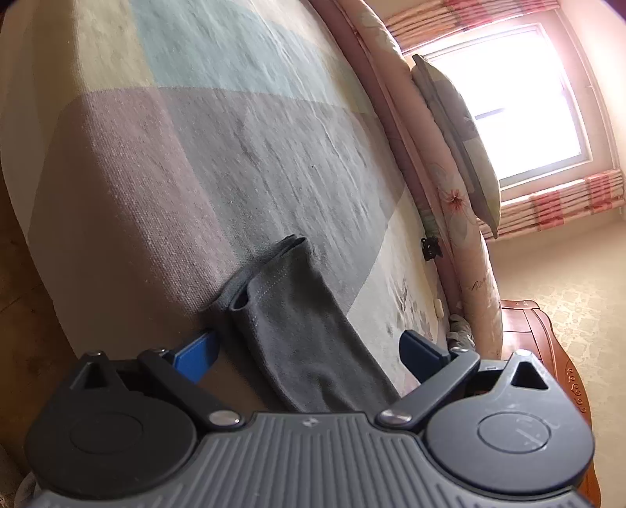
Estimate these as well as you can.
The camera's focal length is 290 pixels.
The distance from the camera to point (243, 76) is 23.9 centimetres.
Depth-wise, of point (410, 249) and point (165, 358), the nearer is point (165, 358).
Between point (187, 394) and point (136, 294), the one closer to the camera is point (187, 394).
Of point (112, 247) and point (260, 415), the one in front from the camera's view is point (260, 415).
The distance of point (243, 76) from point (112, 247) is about 21.7 centimetres.
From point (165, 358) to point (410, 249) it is 63.5 centimetres.
